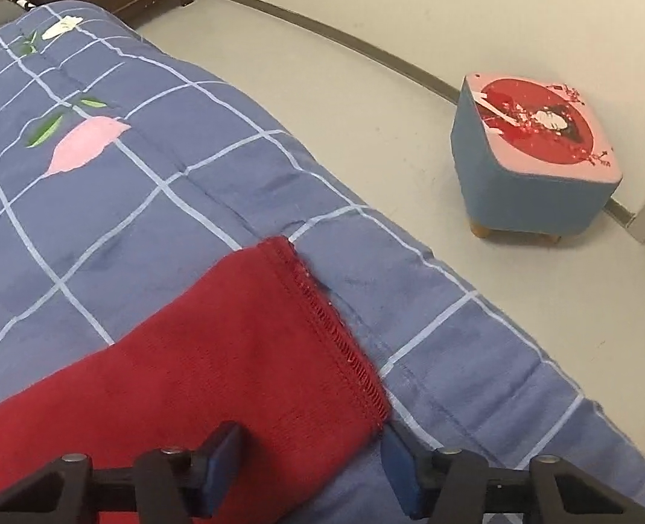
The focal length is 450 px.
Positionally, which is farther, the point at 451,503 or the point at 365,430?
the point at 365,430

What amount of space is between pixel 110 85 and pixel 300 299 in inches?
7.78

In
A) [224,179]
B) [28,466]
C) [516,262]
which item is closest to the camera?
[28,466]

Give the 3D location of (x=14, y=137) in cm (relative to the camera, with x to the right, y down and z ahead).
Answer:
(-19.9, -8.9, 23.7)

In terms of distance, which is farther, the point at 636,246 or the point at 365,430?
the point at 636,246

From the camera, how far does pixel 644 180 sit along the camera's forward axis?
0.76 metres

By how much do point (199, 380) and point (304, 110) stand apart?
100.8 centimetres

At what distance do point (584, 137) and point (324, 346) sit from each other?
2.488ft

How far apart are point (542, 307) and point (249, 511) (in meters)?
0.78

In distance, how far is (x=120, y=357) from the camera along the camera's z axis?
0.16 m

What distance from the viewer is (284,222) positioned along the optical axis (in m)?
0.19

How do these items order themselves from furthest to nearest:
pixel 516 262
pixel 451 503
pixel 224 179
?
pixel 516 262 → pixel 224 179 → pixel 451 503

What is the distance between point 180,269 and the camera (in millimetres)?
178

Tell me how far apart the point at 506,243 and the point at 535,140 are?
0.787 feet

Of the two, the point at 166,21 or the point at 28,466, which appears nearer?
the point at 28,466

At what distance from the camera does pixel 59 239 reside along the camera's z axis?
0.622 ft

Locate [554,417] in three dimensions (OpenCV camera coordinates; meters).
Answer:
(0.089, 0.056, 0.148)

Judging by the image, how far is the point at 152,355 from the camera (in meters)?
0.16

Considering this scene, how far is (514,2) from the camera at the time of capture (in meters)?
0.75

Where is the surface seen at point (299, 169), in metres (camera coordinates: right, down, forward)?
(-0.011, -0.045, 0.214)

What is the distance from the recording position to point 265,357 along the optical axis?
15.6 cm

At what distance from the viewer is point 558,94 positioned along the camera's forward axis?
74.5 cm

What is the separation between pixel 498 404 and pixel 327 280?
0.08 metres
